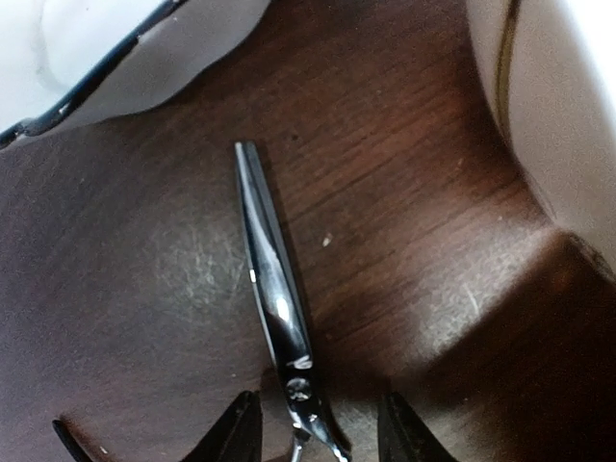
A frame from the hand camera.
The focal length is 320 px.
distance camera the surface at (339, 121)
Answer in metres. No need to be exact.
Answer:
~0.08 meters
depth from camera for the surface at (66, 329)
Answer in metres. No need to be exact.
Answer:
~0.11 meters
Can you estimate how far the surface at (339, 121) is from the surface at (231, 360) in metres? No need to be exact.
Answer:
~0.08 meters
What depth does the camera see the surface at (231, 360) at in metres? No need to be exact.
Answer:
~0.10 meters
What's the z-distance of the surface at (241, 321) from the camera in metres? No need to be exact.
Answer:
~0.10 meters
